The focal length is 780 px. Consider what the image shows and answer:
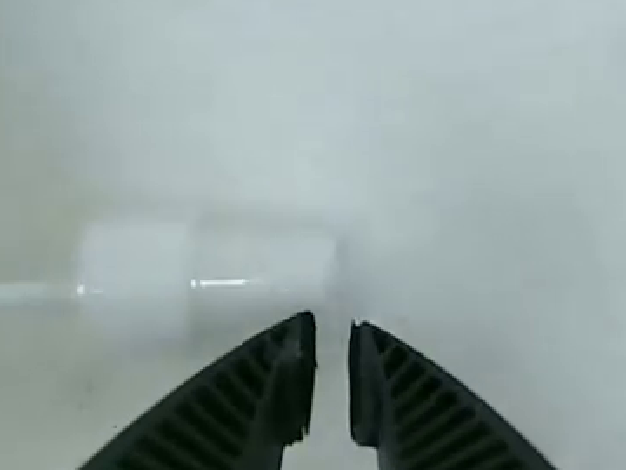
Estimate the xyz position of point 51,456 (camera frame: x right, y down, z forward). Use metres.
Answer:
(-0.059, 0.051, 0.183)

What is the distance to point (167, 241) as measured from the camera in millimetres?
154

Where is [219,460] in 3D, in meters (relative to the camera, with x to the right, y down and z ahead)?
(-0.012, 0.029, 0.100)

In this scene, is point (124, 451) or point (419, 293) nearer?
point (124, 451)

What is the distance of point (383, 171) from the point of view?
0.143m

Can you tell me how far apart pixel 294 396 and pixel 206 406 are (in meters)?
0.018

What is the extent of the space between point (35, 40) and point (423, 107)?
0.067 metres

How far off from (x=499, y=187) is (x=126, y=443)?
0.079 meters

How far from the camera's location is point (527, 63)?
131 millimetres

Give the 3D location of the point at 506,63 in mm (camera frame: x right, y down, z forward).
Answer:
(33, -29, 132)

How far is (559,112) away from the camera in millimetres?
134

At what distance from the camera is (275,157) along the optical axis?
14.4cm

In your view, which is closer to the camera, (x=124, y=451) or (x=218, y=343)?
(x=124, y=451)

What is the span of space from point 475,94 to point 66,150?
7.5cm

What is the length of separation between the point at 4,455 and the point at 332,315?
0.086 m

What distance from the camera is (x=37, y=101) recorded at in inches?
5.67

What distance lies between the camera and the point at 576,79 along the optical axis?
13.2cm

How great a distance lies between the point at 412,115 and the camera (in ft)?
0.450

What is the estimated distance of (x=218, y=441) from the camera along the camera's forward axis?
10.4 cm

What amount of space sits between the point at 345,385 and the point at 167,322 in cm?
3.9
